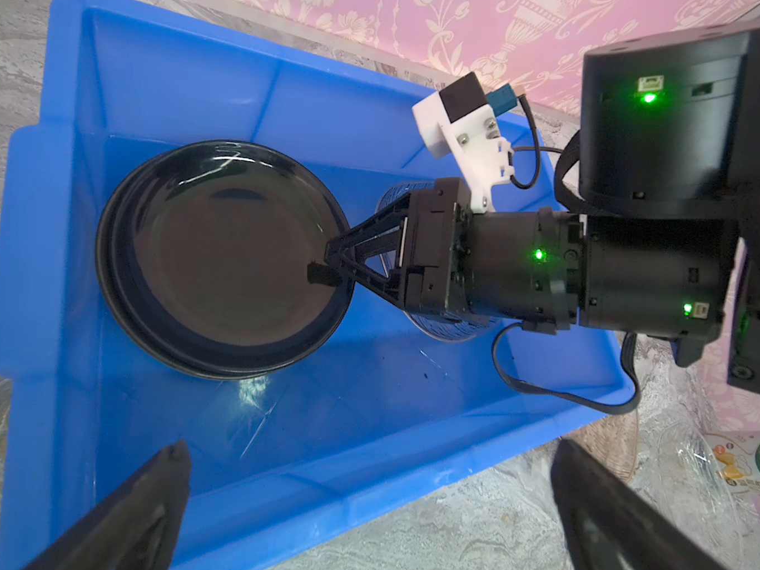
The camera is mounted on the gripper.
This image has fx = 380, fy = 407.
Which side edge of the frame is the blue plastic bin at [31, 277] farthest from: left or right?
right

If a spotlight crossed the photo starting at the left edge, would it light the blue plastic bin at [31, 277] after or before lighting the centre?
before

